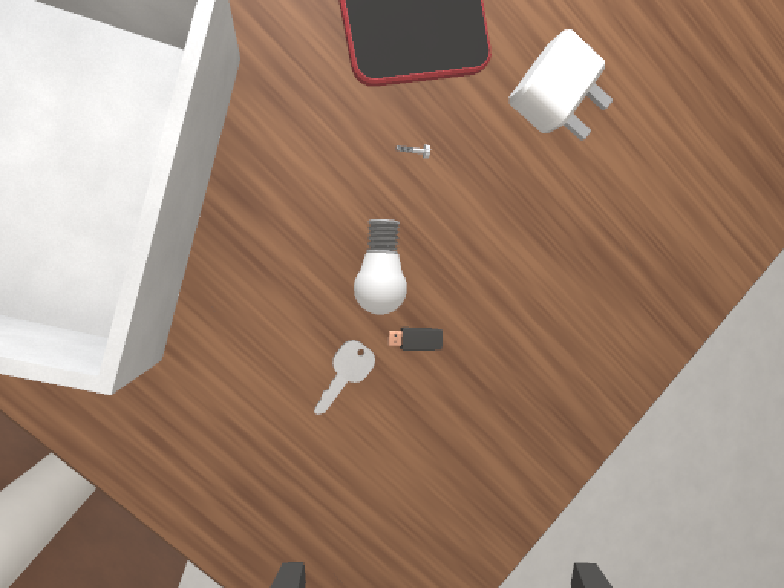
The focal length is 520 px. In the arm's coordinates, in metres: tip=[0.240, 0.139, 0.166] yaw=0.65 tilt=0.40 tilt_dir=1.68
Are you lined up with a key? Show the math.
Key: pixel (346, 371)
Going straight down, the gripper lands at: (355, 411)
Gap right in the image ≈ -0.005 m
Gap up in the image ≈ 0.024 m
Image right, in the arm's axes = (cos(yaw), sin(yaw)) = (cos(0.65), sin(0.65)) = (0.796, 0.605)
Image up, in the arm's axes = (-sin(yaw), cos(yaw)) = (-0.605, 0.796)
Move = gap right × image right + gap up × image up = -0.005 × (0.796, 0.605) + 0.024 × (-0.605, 0.796) = (-0.018, 0.016) m
New position = tip + move = (0.240, 0.139) + (-0.018, 0.016) = (0.222, 0.155) m
Length of the move = √((-0.018)² + 0.016²) = 0.024 m
Lined up (within 0.02 m)? 0.024 ≥ 0.02, so no
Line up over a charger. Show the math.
Charger: pixel (561, 86)
Going straight down, the gripper lands at: (355, 411)
Gap right in the image ≈ 0.106 m
Gap up in the image ≈ 0.173 m
Image right, in the arm's axes = (cos(yaw), sin(yaw)) = (cos(0.65), sin(0.65)) = (0.796, 0.605)
Image up, in the arm's axes = (-sin(yaw), cos(yaw)) = (-0.605, 0.796)
Move = gap right × image right + gap up × image up = 0.106 × (0.796, 0.605) + 0.173 × (-0.605, 0.796) = (-0.020, 0.202) m
New position = tip + move = (0.240, 0.139) + (-0.020, 0.202) = (0.220, 0.341) m
Length of the move = √((-0.020)² + 0.202²) = 0.203 m
Lined up already (within 0.02 m)? 0.203 ≥ 0.02, so no
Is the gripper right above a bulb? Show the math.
Bulb: pixel (382, 270)
Going straight down, the gripper lands at: (355, 411)
Gap right in the image ≈ 0.011 m
Gap up in the image ≈ 0.077 m
Image right, in the arm's axes = (cos(yaw), sin(yaw)) = (cos(0.65), sin(0.65)) = (0.796, 0.605)
Image up, in the arm's axes = (-sin(yaw), cos(yaw)) = (-0.605, 0.796)
Move = gap right × image right + gap up × image up = 0.011 × (0.796, 0.605) + 0.077 × (-0.605, 0.796) = (-0.038, 0.068) m
New position = tip + move = (0.240, 0.139) + (-0.038, 0.068) = (0.202, 0.207) m
Length of the move = √((-0.038)² + 0.068²) = 0.078 m
Lined up (within 0.02 m)? 0.078 ≥ 0.02, so no
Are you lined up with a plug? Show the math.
Plug: pixel (417, 339)
Going straight down, the gripper lands at: (355, 411)
Gap right in the image ≈ 0.034 m
Gap up in the image ≈ 0.040 m
Image right, in the arm's axes = (cos(yaw), sin(yaw)) = (cos(0.65), sin(0.65)) = (0.796, 0.605)
Image up, in the arm's axes = (-sin(yaw), cos(yaw)) = (-0.605, 0.796)
Move = gap right × image right + gap up × image up = 0.034 × (0.796, 0.605) + 0.040 × (-0.605, 0.796) = (0.003, 0.052) m
New position = tip + move = (0.240, 0.139) + (0.003, 0.052) = (0.243, 0.191) m
Length of the move = √(0.003² + 0.052²) = 0.052 m
Lined up (within 0.02 m)? 0.052 ≥ 0.02, so no
